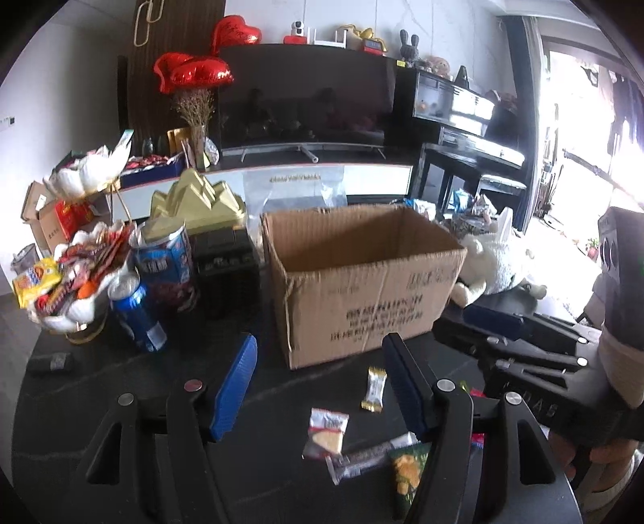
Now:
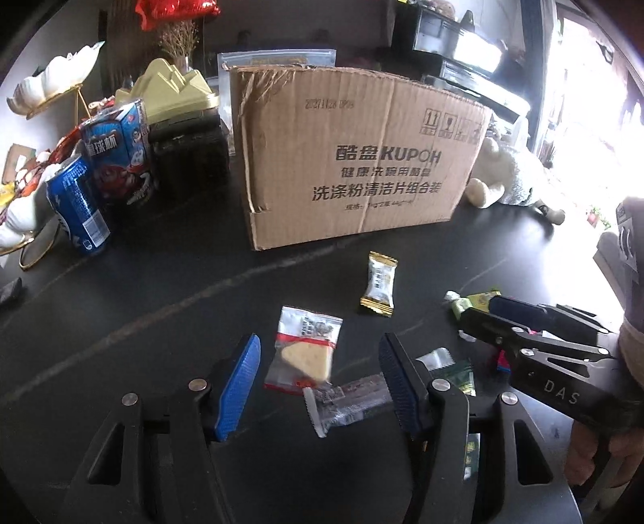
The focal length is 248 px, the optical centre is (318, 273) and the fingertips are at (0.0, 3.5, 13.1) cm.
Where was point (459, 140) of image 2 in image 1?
[437, 282]
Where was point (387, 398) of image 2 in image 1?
[374, 462]
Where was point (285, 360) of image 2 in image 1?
[314, 442]
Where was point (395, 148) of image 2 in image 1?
[387, 303]
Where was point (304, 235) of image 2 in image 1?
[324, 358]
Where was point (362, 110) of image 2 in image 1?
[364, 289]
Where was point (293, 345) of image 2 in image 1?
[319, 433]
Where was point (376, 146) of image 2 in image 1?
[373, 305]
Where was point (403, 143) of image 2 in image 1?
[393, 298]
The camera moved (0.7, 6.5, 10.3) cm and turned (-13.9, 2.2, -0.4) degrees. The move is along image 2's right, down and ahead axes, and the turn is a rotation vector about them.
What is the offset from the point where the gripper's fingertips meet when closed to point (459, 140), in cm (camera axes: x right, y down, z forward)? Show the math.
In image 1: (437, 282)
Lens distortion: too large to triangulate
Depth by eye ≈ 17.2 cm
Right of the camera ≈ 12.6 cm
Down from the camera ≈ -12.0 cm
Offset = (right, down, depth) - fingertips = (12.6, -12.0, 17.2) - (0.0, 3.5, 13.1) = (12.6, -15.5, 4.1) cm
If I closed now, would that point be between the fingertips? no
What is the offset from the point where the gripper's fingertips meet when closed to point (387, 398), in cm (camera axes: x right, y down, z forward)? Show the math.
In image 1: (374, 462)
Lens distortion: too large to triangulate
Depth by eye ≈ 13.4 cm
Right of the camera ≈ 4.2 cm
Down from the camera ≈ 7.6 cm
Offset = (right, down, depth) - fingertips = (4.2, 7.6, 13.4) - (0.0, 3.5, 13.1) = (4.2, 4.1, 0.3) cm
If I closed now, would that point be between the fingertips? no
